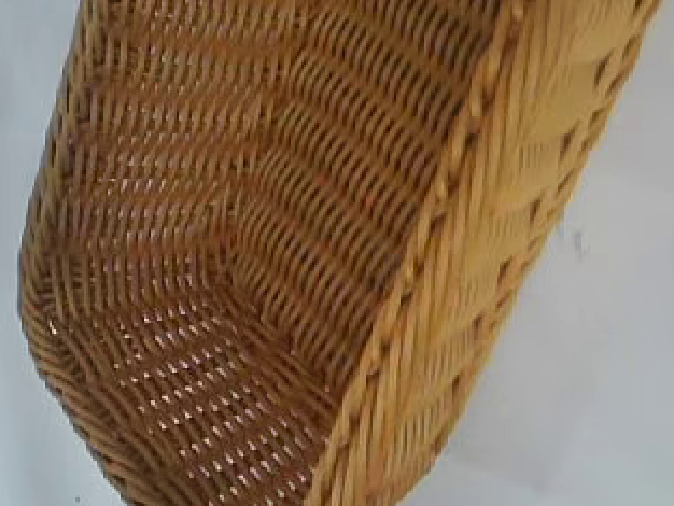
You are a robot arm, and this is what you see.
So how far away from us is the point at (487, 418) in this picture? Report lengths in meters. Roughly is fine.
0.37

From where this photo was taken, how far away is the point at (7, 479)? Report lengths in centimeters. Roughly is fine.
65

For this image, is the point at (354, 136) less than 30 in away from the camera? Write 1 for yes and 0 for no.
1

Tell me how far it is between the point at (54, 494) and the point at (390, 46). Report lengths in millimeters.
342

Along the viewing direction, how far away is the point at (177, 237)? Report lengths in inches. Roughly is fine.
18

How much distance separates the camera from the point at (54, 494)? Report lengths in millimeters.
608

